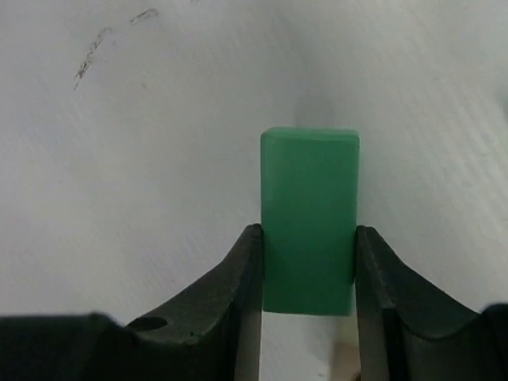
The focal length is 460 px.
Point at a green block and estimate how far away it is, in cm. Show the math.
Position in the image: (307, 165)
Edges: (306, 313), (310, 130)
Apparent span = sqrt((310 - 306)^2 + (313 - 130)^2) = 183 px
Real span: about 5.7 cm
Distance = focal length * real span / apparent span = 460 * 5.7 / 183 = 14.3 cm
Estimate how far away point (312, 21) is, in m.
0.15
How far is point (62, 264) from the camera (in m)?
0.18
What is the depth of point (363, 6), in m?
0.15
